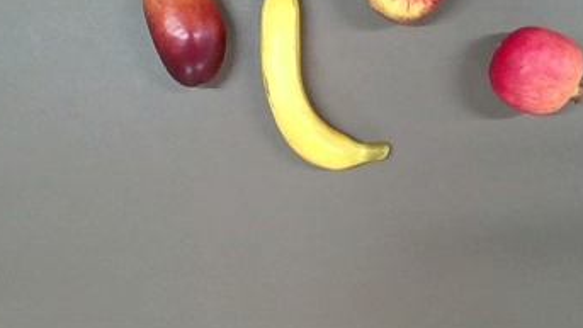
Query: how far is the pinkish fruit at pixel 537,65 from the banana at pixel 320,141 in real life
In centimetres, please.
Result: 20.2
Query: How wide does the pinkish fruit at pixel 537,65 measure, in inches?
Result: 3.0
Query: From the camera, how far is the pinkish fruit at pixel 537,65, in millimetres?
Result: 548
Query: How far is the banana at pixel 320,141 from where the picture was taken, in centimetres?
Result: 61.6
